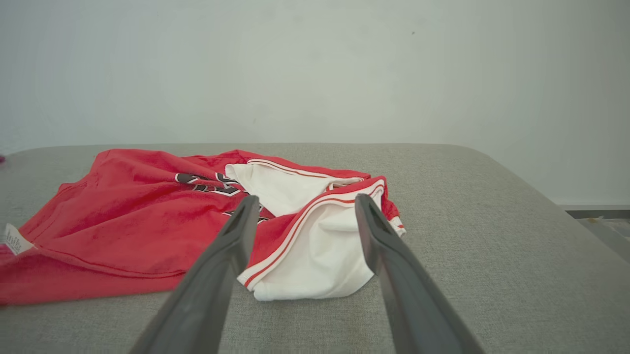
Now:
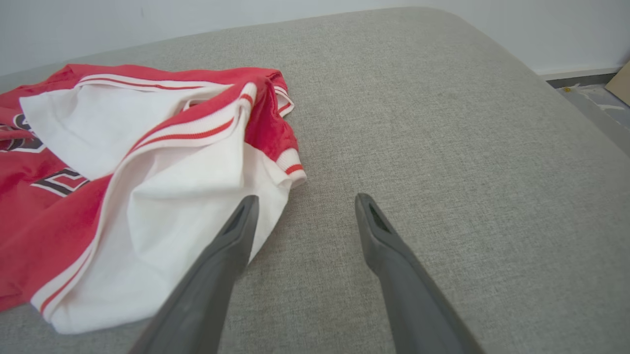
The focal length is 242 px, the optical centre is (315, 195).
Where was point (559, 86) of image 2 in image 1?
[583, 216]
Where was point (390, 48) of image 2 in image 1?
[439, 171]
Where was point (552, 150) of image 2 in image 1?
[563, 248]
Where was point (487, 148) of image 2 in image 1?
[515, 241]
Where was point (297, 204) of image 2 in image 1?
hidden
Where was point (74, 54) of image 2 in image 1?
[199, 138]
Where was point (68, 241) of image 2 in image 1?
[260, 246]
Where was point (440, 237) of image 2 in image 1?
[489, 289]
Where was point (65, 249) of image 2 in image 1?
[258, 250]
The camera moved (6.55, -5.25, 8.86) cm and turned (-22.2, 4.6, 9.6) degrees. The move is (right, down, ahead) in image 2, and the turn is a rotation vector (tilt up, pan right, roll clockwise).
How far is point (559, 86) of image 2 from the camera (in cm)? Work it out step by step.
In image 1: (583, 216)
Lens distortion: too large to triangulate
Estimated depth ≈ 69.4 cm
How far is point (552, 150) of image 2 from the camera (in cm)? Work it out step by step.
In image 1: (563, 248)
Lens distortion: too large to triangulate
Estimated depth ≈ 17.2 cm
